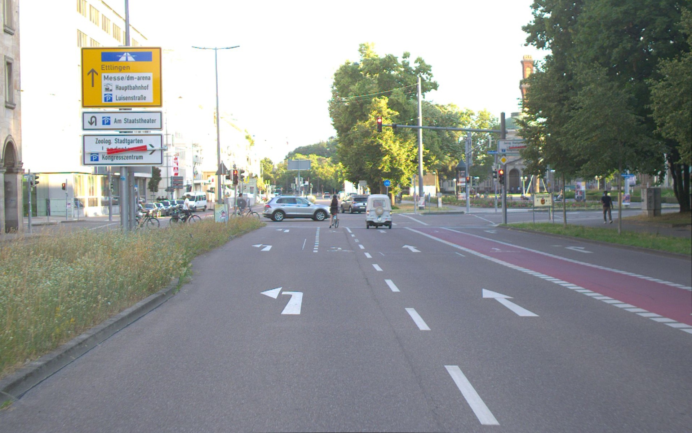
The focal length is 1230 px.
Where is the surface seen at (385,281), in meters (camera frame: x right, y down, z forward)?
(0.73, 1.21, 21.49)

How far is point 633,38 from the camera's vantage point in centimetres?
4579

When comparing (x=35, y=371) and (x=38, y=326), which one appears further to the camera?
(x=38, y=326)

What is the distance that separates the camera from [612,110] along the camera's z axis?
4552cm

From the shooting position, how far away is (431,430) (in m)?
8.02

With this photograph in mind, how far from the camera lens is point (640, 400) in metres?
9.30

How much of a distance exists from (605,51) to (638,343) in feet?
116

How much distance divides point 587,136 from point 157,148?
2884 cm

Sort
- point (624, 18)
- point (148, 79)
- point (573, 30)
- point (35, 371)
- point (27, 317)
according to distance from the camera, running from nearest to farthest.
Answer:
point (35, 371) → point (27, 317) → point (148, 79) → point (624, 18) → point (573, 30)

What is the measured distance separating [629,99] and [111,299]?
112 feet

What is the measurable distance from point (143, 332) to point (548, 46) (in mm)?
51881

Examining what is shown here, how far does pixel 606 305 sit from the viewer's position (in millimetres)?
17619

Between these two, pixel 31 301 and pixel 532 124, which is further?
pixel 532 124

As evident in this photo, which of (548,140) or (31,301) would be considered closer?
(31,301)

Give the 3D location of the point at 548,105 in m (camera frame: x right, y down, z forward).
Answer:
(9.24, -4.81, 55.92)

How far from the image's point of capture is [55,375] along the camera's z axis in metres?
10.2

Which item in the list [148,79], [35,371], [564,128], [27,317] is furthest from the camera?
[564,128]

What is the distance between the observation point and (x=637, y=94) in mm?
45718

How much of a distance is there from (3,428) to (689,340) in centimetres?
794

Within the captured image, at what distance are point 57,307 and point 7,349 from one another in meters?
2.54

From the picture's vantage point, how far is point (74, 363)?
10.9 m

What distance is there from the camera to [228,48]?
5908 cm

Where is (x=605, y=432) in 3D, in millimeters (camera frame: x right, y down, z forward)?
(1700, 1417, 8018)
